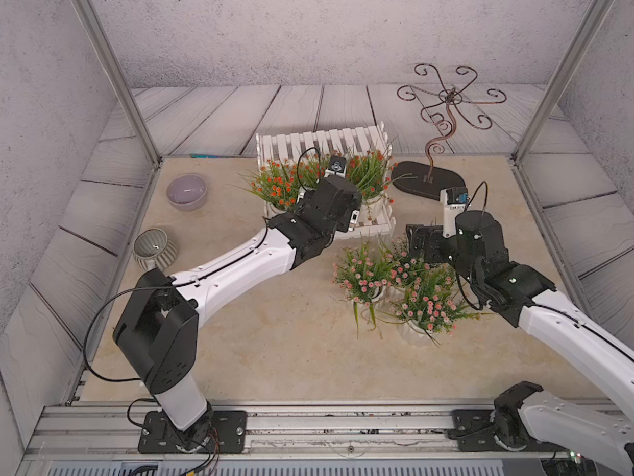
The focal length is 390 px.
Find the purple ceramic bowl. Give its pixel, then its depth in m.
(185, 191), 1.103 m
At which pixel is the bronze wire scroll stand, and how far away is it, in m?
(451, 98), 0.923 m
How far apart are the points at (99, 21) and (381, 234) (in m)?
0.834
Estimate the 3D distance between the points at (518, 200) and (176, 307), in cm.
100.8
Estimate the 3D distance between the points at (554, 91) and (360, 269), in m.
0.746
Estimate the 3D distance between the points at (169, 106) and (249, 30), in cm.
34.9
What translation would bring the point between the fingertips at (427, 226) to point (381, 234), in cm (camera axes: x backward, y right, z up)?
-2.6, -9.4, -2.2
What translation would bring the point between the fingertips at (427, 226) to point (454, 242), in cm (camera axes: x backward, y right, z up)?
12.5, 1.2, -1.5
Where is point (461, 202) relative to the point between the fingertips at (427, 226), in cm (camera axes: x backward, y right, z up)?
12.6, 2.5, 5.6
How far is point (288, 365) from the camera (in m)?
0.835
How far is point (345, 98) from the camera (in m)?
1.109
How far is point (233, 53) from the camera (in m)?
1.005
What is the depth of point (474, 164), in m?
1.226
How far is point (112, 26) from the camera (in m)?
0.940
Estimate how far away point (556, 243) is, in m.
1.079
